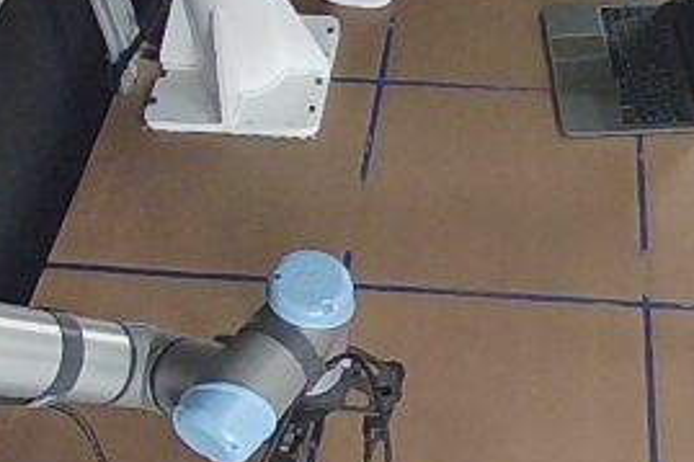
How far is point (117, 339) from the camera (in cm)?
82.1
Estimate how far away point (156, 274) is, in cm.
126.3
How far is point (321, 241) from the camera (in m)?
1.30
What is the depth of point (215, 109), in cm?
141.6
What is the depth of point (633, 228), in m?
1.31
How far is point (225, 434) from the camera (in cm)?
77.4
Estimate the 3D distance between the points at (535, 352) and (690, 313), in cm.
20.9
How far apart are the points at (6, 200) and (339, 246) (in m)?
0.49
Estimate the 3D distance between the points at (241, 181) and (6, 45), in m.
0.36
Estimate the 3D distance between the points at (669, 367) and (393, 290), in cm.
36.7
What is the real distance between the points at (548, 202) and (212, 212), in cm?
46.7
